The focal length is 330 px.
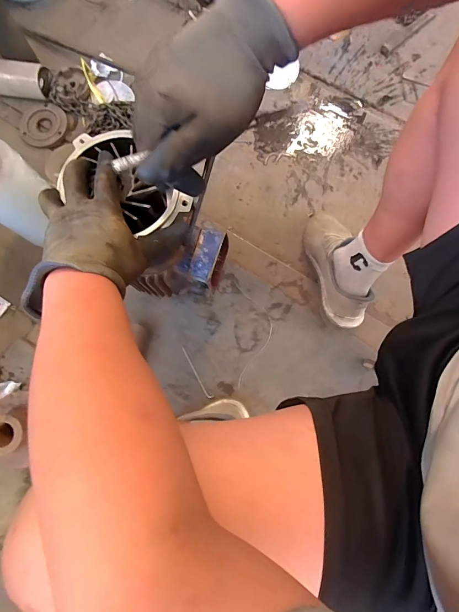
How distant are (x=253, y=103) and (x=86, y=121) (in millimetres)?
893

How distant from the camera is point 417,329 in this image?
15.86 inches

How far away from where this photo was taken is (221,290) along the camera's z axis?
837 mm

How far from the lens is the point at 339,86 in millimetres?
971

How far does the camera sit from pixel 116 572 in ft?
0.44

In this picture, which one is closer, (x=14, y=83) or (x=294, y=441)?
(x=294, y=441)

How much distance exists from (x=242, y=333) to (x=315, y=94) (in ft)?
2.40

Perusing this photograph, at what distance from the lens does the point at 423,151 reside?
1.551 ft

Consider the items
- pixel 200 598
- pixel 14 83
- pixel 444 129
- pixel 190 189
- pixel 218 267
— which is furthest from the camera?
pixel 14 83

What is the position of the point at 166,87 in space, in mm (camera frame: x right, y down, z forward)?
(-44, -153, 235)

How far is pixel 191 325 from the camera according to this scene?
0.82 metres

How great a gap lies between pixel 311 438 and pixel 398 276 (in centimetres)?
63.7

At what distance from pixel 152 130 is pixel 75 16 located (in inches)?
47.22

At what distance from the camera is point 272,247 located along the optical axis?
2.846 ft

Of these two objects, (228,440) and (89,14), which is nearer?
(228,440)

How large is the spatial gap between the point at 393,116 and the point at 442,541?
106.5cm

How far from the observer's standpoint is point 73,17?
3.472 ft

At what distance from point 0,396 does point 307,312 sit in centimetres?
74.5

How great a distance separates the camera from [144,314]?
0.82 metres

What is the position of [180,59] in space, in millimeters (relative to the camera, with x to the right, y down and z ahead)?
(-34, -171, 232)

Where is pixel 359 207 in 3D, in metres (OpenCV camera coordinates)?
(0.346, -0.262, 0.893)

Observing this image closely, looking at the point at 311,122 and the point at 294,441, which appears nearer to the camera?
the point at 294,441

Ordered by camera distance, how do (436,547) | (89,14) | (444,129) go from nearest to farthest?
(436,547) < (444,129) < (89,14)
